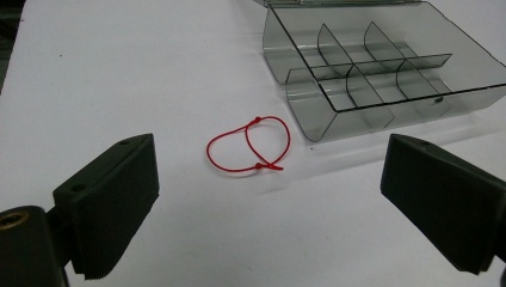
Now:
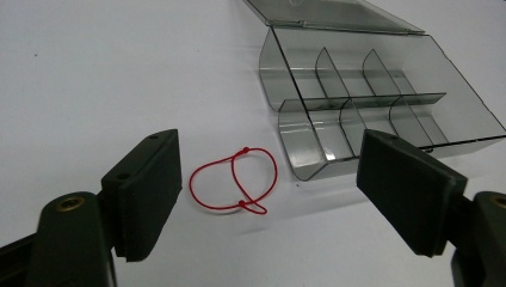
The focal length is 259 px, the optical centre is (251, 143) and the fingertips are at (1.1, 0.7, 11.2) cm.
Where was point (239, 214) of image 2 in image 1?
[256, 177]
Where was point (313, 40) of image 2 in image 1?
[311, 17]
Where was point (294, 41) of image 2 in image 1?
[294, 21]
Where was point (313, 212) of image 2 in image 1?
[329, 171]
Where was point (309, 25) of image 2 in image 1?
[306, 2]
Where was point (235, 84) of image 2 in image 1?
[242, 66]
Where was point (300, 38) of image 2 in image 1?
[299, 17]
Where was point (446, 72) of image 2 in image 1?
[449, 33]
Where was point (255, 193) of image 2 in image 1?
[271, 157]
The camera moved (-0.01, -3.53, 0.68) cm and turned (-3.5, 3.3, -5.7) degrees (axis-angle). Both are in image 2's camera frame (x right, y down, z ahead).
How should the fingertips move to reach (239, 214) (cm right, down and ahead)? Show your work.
Match in image 1: (256, 177)
Lens distortion: small
With the camera's turn undone = (256, 177) rotated by (3.5, -3.3, 5.7) degrees = (239, 161)
Parallax in y = 161 - 214 = -53 px
Pixels from centre = 161 - 143 = 18 px
Depth = (focal length * move down - pixels from centre * move ahead) / parallax = (259 * (-3.53) - 18 * 0.68) / (-53) = (-914.27 - 12.24) / (-53) = -926.51 / (-53) = 17.5 cm
Right of the camera = (x - centre x) * depth / focal length = (239 - 251) * 17.5 / 259 = -0.8 cm
Down from the camera = (y - centre y) * depth / focal length = (214 - 143) * 17.5 / 259 = 4.8 cm
Offset = (right, down, depth) - fingertips = (-0.8, 4.8, 17.5) - (1.1, 0.7, 11.2) = (-1.9, 4.1, 6.3) cm
Between the fingers? no
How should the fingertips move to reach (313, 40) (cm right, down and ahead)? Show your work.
Match in image 1: (311, 17)
Lens distortion: small
With the camera's turn undone = (311, 17) rotated by (3.5, -3.3, 5.7) degrees = (310, 5)
Parallax in y = 5 - 40 = -35 px
Pixels from centre = 5 - 143 = -138 px
Depth = (focal length * move down - pixels from centre * move ahead) / parallax = (259 * (-3.53) - (-138) * 0.68) / (-35) = (-914.27 - (-93.84)) / (-35) = -820.43 / (-35) = 23.4 cm
Right of the camera = (x - centre x) * depth / focal length = (313 - 251) * 23.4 / 259 = 5.6 cm
Down from the camera = (y - centre y) * depth / focal length = (40 - 143) * 23.4 / 259 = -9.3 cm
Offset = (right, down, depth) - fingertips = (5.6, -9.3, 23.4) - (1.1, 0.7, 11.2) = (4.5, -10.0, 12.2) cm
Between the fingers? no
